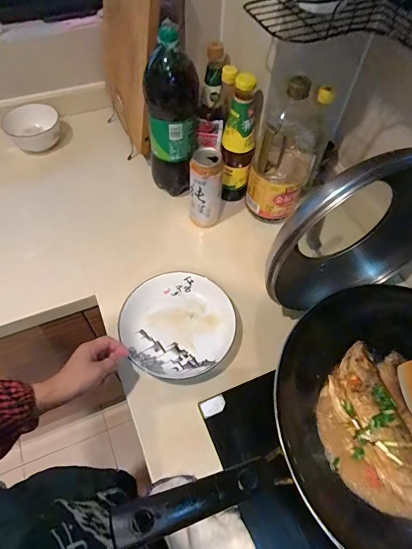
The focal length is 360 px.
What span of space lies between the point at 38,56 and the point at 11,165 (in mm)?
260

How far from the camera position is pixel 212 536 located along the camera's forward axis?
1.568 feet

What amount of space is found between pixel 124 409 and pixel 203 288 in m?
0.867

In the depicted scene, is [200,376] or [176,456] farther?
[200,376]

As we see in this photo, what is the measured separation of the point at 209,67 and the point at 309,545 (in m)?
0.841

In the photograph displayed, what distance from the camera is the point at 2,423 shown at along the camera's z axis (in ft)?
1.422

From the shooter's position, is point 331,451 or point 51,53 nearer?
point 331,451

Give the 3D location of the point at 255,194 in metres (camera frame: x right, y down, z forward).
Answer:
(0.103, -0.166, 0.746)

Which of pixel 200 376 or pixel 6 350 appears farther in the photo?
pixel 6 350

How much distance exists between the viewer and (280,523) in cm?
49.5

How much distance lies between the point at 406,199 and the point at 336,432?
15.01 inches

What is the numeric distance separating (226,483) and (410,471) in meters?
0.267

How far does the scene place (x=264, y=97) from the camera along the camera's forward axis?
65.2 cm

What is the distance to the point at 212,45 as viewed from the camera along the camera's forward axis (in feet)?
2.260

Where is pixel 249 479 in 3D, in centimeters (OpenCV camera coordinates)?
(4.4, 20.5, 35.8)

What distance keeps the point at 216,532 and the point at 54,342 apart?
493 millimetres

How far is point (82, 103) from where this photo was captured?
96.6 cm

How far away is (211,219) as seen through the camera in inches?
30.15

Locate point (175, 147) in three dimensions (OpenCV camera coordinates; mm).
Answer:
(-63, -258, 728)

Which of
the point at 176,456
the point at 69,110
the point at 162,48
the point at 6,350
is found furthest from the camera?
the point at 69,110

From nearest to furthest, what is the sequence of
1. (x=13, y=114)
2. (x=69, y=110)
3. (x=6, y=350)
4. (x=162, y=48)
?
(x=162, y=48) < (x=6, y=350) < (x=13, y=114) < (x=69, y=110)

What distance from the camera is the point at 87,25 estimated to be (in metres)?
0.856

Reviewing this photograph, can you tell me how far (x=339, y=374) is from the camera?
0.527m
